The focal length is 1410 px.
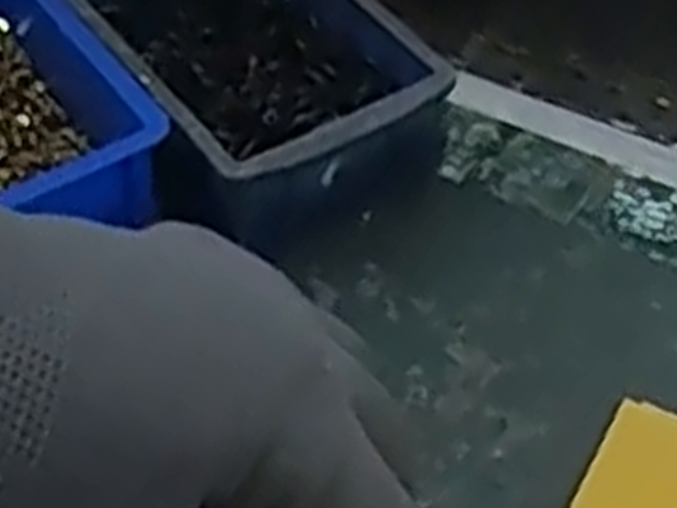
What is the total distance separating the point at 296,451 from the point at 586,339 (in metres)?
0.25

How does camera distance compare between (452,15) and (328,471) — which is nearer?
(328,471)

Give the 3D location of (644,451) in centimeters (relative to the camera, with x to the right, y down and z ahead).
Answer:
(9.4, 6.0, 43.6)

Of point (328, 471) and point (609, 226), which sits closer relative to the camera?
point (328, 471)

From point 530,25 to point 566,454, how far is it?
22.9cm

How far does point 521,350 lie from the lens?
1.542 feet

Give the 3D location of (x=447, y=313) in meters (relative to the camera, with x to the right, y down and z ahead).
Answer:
(0.037, 0.020, 0.480)

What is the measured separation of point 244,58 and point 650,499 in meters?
0.23

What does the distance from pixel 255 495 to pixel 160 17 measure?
33.2cm

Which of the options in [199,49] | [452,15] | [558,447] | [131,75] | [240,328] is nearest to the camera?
[240,328]

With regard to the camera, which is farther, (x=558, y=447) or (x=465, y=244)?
(x=465, y=244)

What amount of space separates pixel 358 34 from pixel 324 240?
8.2cm

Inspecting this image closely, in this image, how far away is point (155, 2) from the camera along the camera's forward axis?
544 millimetres

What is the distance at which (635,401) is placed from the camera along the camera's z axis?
1.477 feet

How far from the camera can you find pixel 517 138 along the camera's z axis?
540 mm

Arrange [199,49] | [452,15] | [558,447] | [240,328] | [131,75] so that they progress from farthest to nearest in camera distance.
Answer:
[452,15] → [199,49] → [131,75] → [558,447] → [240,328]

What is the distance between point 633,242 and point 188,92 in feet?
0.55

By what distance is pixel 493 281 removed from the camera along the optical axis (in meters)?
0.49

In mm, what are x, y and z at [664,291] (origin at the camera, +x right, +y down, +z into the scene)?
(112, 13, 488)

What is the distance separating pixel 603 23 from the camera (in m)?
0.60

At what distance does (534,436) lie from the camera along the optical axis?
1.463 ft

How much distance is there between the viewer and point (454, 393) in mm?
457

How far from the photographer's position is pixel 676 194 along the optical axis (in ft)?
1.71
